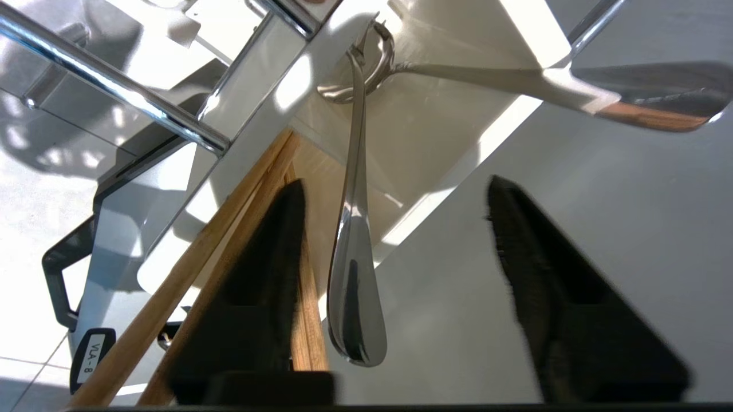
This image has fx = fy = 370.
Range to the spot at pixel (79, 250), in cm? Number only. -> 51.1
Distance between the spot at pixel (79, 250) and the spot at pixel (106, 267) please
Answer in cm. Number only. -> 4.4
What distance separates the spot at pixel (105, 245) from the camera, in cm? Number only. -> 49.9
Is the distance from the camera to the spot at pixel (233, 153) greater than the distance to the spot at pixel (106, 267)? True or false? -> false
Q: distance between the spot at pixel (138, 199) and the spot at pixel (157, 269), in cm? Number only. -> 40.5
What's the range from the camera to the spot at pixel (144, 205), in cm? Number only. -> 47.7
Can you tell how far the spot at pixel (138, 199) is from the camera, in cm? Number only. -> 47.4
